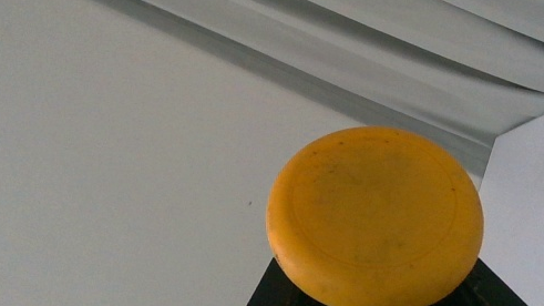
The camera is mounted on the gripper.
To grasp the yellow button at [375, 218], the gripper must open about 3.3 cm.
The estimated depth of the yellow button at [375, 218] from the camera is 7.0 cm.
